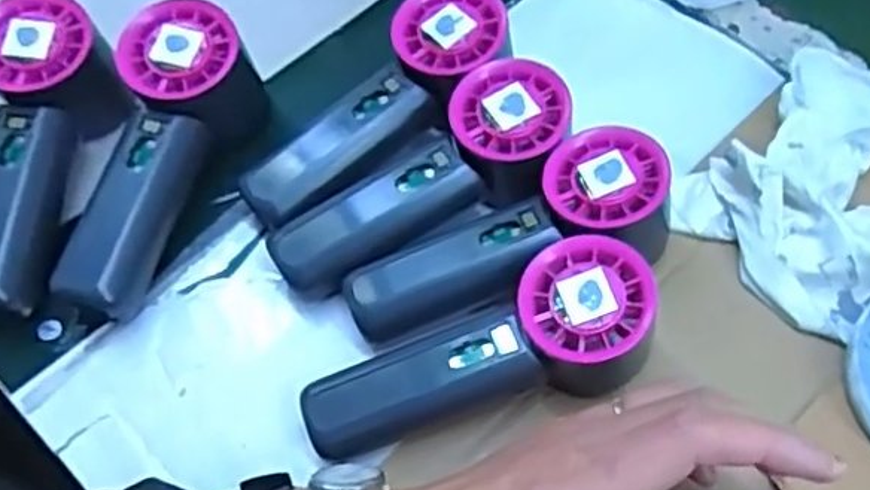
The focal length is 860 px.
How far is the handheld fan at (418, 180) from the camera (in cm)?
40.9
